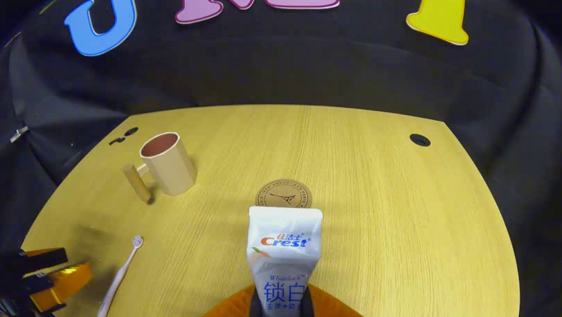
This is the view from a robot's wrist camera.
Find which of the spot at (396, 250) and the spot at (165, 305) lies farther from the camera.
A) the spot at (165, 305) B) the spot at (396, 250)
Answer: B) the spot at (396, 250)
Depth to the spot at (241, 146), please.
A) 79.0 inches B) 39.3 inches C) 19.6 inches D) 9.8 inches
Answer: C) 19.6 inches
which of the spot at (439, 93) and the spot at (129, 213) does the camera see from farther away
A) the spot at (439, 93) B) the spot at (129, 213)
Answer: A) the spot at (439, 93)
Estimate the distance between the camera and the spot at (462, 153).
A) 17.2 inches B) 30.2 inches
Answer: A) 17.2 inches
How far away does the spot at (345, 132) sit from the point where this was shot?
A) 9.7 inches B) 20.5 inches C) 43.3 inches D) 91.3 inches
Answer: B) 20.5 inches
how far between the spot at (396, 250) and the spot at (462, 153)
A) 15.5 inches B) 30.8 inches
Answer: A) 15.5 inches
